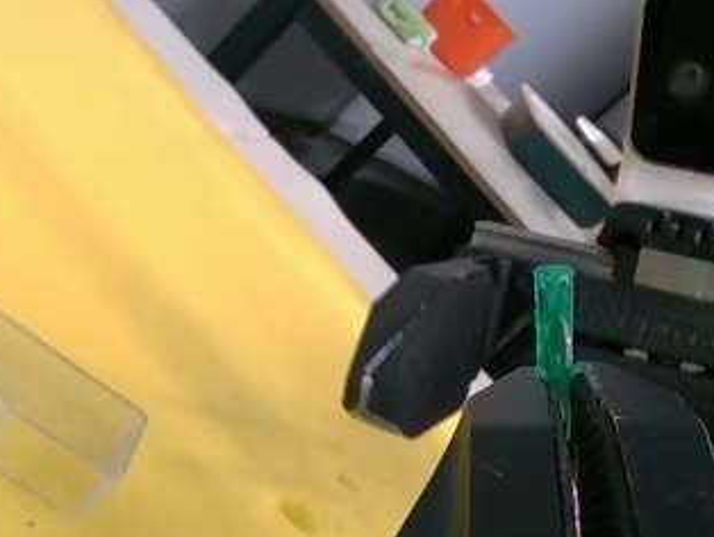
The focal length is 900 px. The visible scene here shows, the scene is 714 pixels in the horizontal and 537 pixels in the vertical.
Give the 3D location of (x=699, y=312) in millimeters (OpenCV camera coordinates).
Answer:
(74, 9, 185)

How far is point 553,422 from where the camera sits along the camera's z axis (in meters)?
0.076

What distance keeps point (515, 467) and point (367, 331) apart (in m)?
0.094

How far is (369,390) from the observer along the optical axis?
6.21 inches

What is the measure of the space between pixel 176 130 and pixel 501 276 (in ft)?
1.360

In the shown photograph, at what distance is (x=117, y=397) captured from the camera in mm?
316

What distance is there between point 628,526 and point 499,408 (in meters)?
0.018

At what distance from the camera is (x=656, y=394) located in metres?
0.081

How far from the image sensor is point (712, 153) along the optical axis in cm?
18.9

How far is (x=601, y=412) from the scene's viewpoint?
7.9cm

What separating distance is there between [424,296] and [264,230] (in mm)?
397

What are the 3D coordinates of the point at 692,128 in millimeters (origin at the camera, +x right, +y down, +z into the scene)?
(73, -30, 188)

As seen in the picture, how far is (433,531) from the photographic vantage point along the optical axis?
69 millimetres

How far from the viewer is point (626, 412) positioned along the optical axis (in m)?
0.077

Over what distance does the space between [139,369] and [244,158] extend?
0.293m

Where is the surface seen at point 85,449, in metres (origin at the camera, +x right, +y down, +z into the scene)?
(-0.084, 0.057, 0.288)

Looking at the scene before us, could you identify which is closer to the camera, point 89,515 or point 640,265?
point 640,265

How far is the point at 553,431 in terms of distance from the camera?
7.4 centimetres

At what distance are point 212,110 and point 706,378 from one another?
0.509m
